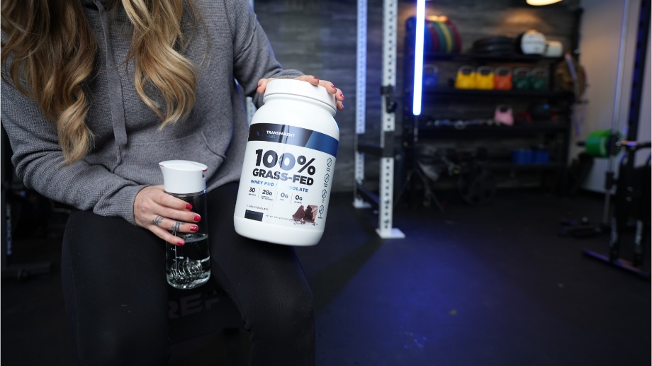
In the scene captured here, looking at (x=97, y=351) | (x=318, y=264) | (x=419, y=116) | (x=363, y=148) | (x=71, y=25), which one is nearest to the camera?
(x=97, y=351)

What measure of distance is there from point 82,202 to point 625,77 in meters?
4.42

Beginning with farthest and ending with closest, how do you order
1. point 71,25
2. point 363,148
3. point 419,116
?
point 419,116 > point 363,148 > point 71,25

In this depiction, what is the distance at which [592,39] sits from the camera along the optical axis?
3.78 meters

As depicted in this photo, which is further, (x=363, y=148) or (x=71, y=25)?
(x=363, y=148)

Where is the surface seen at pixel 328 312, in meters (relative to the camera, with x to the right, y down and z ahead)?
(0.01, 0.48, 1.31)

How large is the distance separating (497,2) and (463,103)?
112 centimetres

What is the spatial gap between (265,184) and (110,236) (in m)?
0.29

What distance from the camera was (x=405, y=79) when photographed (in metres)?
3.38

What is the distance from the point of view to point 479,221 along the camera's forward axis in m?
2.67

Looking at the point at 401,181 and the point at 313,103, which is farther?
the point at 401,181

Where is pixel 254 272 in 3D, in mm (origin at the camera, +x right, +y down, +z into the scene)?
(-119, 150, 597)

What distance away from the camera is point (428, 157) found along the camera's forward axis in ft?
10.5

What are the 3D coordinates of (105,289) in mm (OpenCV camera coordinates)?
(-332, 161, 537)

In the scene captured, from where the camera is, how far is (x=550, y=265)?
180cm

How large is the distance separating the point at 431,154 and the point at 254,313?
2.89 m

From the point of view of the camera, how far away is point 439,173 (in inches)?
126

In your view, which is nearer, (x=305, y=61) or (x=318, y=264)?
(x=318, y=264)

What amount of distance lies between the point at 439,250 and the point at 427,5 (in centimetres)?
280

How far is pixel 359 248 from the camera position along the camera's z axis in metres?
2.03

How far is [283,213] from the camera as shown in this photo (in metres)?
0.54

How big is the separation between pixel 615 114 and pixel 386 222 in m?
1.54

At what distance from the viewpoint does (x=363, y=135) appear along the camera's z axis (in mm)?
3010
